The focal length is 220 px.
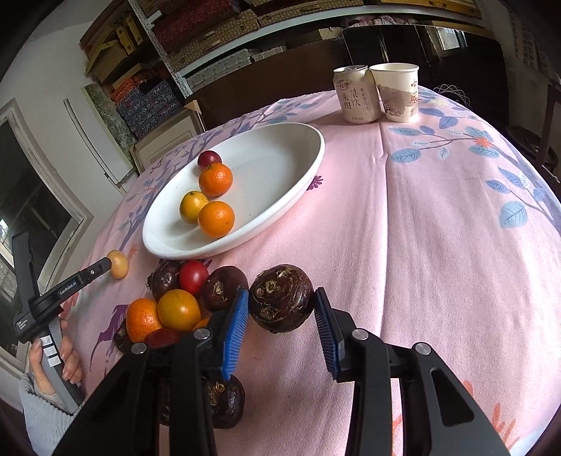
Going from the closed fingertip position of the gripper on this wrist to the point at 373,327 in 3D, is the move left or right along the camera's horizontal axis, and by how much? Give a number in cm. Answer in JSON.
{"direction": "right", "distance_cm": 5.4}

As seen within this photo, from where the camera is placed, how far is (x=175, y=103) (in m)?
1.047

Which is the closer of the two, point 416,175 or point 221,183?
point 416,175

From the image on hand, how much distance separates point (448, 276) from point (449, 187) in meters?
0.090

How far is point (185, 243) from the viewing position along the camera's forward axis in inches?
8.95

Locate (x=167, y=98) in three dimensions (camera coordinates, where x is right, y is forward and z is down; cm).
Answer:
(-73.3, 101.4, -89.9)

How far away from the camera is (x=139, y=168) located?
1.222 meters

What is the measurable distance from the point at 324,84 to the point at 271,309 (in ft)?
3.602

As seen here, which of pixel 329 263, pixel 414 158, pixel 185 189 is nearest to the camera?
pixel 329 263

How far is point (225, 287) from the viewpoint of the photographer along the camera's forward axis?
156 mm

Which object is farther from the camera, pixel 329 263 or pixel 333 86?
pixel 333 86

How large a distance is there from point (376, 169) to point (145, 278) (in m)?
0.301

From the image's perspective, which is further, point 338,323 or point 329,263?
point 329,263

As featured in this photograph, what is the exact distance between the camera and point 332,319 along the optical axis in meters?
0.087

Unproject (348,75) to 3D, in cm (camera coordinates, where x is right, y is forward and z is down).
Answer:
(9.2, 22.5, -22.6)

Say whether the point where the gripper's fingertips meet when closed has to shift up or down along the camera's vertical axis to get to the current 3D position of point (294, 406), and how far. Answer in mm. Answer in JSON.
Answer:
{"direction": "down", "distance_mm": 62}

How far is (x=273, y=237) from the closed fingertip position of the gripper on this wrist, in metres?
0.077

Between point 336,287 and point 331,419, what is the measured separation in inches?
3.48

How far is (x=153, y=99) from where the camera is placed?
3.316ft

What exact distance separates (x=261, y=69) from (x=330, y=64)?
33.9 centimetres

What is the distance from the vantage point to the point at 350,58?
0.685 m

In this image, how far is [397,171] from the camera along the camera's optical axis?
7.31 inches

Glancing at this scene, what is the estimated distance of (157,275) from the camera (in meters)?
0.169

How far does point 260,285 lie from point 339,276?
59mm

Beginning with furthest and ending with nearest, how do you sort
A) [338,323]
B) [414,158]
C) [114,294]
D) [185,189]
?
[185,189]
[114,294]
[414,158]
[338,323]

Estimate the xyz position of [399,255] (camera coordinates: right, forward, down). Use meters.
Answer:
(0.083, 0.136, 0.011)

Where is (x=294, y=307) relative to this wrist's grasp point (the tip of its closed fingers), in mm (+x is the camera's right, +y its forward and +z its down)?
(5, -21, -1)
